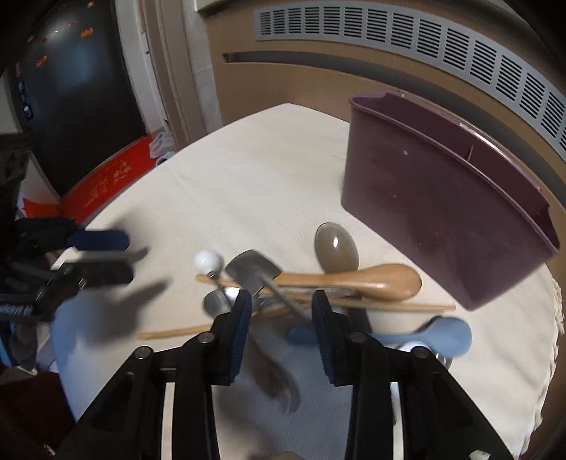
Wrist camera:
### Determine whether the tabletop at (248,170) or the thin metal handle at (281,296) is closer to the camera.
the thin metal handle

### what depth is the crossed wooden spoon at (357,279) at
15.0 cm

### Give me the range from the camera to the maroon holder at (442,208).
11.8 cm

### Please determine how far apart the tabletop at (248,170) and pixel (407,187) are.
18.1 cm

### In this picture, how far from the camera is pixel (184,154)?
28.8 cm

### What is the depth value of pixel (437,291)?
15.2 cm

### Kindly provide the distance between the crossed wooden spoon at (357,279) and the thin metal handle at (281,296).
5.7 cm

### Looking at this photo, what's the depth of pixel (339,157)?
26.1 cm

